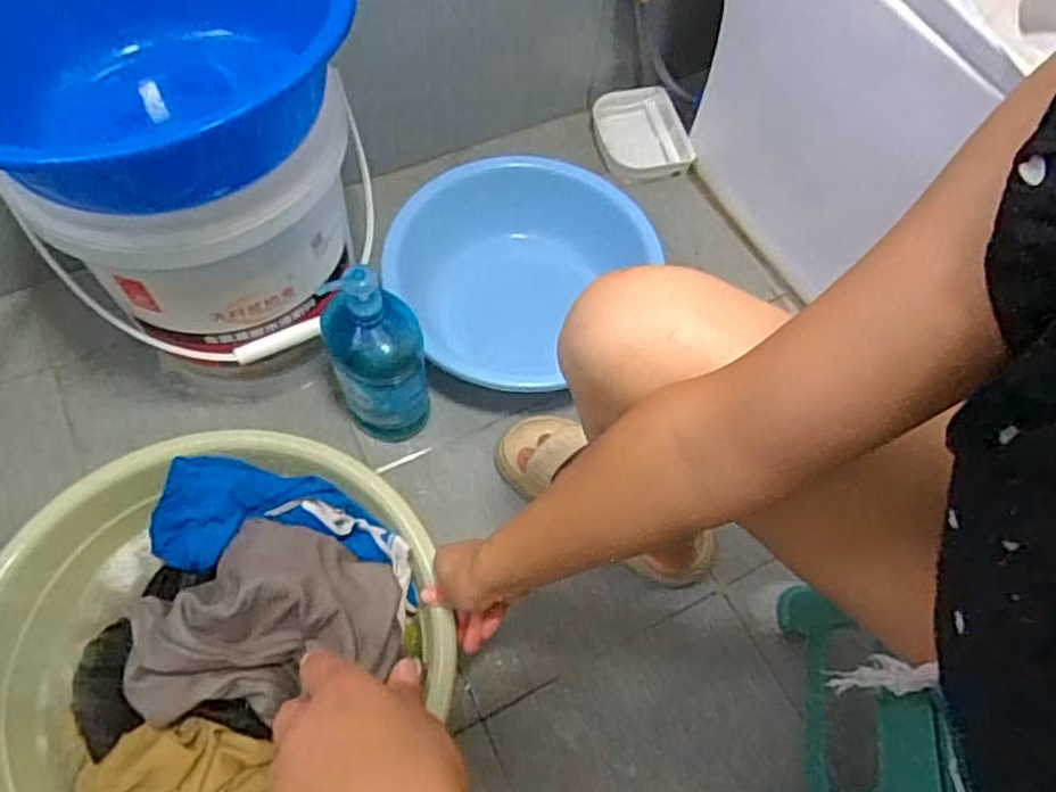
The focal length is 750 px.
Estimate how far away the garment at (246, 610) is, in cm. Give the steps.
Edges: (128, 615), (403, 615)
Actual size ≈ 22.8 cm
Apparent size = 403 - 128 = 275 px
Distance from the camera = focal length · actual size / apparent size = 750 · 22.8 / 275 = 62.2 cm
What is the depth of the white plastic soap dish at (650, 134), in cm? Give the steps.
Edges: (593, 134), (688, 134)
Actual size ≈ 14.1 cm
Apparent size = 688 - 593 = 95 px
Distance from the camera = focal length · actual size / apparent size = 750 · 14.1 / 95 = 111.3 cm
